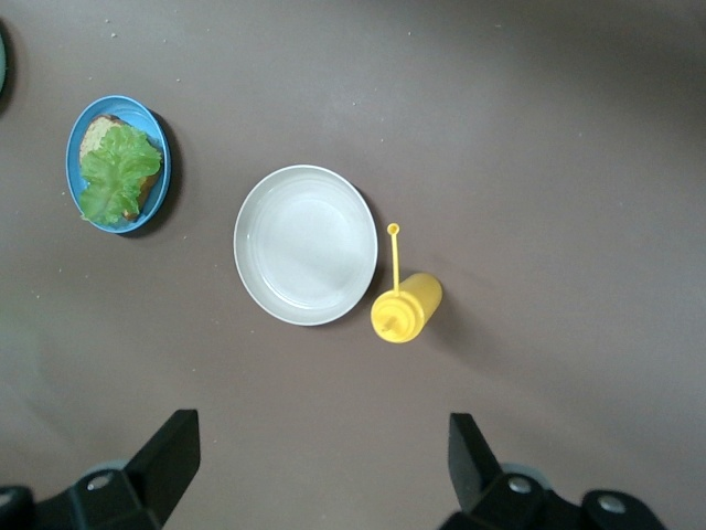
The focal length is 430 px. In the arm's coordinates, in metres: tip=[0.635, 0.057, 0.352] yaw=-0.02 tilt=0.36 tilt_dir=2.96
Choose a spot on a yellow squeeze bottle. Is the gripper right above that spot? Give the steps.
Yellow squeeze bottle: at (400, 311)
Where the gripper would land: (449, 299)
Gap right in the image ~ -0.021 m
Gap up in the image ~ 0.009 m (measured parallel to the ground, though from here the point appears below the landing spot)
Image right, in the arm's axes = (cos(yaw), sin(yaw)) = (cos(-0.02), sin(-0.02)) = (1.000, -0.020)
Image up, in the arm's axes = (-sin(yaw), cos(yaw)) = (0.020, 1.000)
Move = gap right * image right + gap up * image up = -0.021 * (1.000, -0.020) + 0.009 * (0.020, 1.000) = (-0.021, 0.009) m
Goal = tip + move = (0.635, 0.057) + (-0.021, 0.009) = (0.614, 0.066) m
Length of the move = sqrt((-0.021)**2 + 0.009**2) = 0.023 m
Lined up (within 0.02 m)? 0.023 >= 0.02, so no
